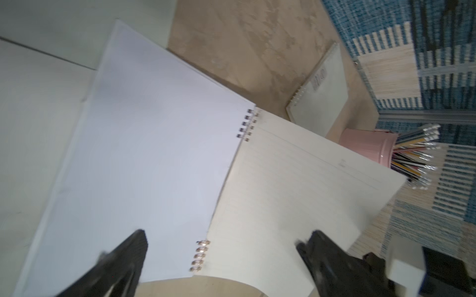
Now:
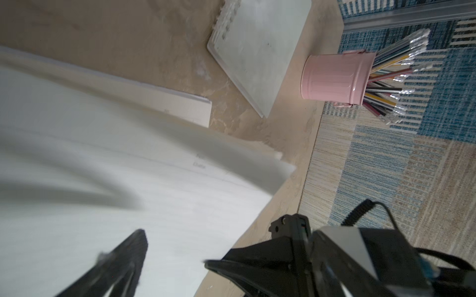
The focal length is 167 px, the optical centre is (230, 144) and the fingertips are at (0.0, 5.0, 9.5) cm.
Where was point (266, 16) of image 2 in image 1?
[318, 99]
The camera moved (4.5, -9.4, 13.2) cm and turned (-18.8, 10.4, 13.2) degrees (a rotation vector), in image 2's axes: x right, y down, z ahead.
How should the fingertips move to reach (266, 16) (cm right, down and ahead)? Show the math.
Match in image 1: (318, 99)
Lens distortion: small
Without the rotation = (318, 99) rotated by (18.8, -10.4, -13.2) degrees = (274, 20)
Disparity in x = 274 − 266 = 8 px, too small to triangulate
Depth by eye ≈ 20.6 cm
Right of the camera ≈ 4.5 cm
Down from the camera ≈ -14.9 cm
From the fingertips = (right, down, depth) − fingertips = (4.5, -14.9, 20.6) − (0.0, 5.0, 9.5) = (4.5, -19.9, 11.1) cm
Between the fingers? no
